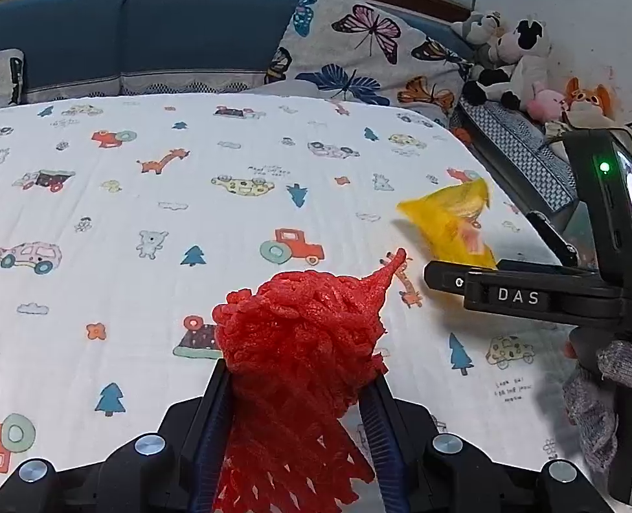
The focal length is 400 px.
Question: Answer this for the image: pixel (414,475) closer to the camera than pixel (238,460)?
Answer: Yep

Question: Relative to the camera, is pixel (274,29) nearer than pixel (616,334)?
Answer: Nope

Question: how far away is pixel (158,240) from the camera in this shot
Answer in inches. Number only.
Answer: 10.1

